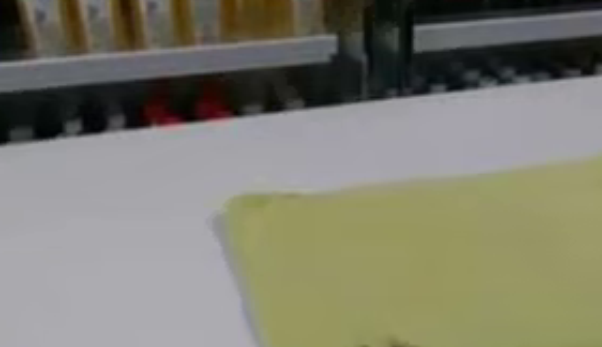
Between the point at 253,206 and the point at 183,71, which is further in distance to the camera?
the point at 183,71

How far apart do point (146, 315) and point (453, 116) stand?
0.998ft

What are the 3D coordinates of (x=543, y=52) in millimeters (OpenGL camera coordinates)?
(473, 235, -1362)

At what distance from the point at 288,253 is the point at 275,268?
0.055 feet

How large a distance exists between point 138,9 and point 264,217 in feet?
2.228

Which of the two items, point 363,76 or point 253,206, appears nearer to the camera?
point 253,206

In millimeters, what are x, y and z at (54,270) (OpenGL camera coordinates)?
(-122, -49, -356)

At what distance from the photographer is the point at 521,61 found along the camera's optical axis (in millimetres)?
1354

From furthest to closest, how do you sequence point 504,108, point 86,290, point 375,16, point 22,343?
point 375,16 → point 504,108 → point 86,290 → point 22,343

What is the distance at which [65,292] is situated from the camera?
0.340m

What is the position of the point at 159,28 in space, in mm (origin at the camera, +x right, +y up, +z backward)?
(-196, 200, -1006)

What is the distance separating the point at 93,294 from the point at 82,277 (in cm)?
1.8

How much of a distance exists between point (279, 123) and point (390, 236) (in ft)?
0.604

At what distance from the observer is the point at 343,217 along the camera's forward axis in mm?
394

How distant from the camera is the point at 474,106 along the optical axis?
55.4 centimetres

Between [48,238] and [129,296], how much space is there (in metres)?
0.078

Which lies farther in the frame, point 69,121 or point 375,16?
point 69,121

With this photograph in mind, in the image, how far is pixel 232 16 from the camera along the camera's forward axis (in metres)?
1.035

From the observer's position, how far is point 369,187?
16.83 inches

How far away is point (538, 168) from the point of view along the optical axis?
0.446m

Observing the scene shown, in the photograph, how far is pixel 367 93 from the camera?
3.302ft

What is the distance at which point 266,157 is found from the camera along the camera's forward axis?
0.474 metres

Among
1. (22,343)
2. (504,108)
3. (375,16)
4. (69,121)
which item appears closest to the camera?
(22,343)
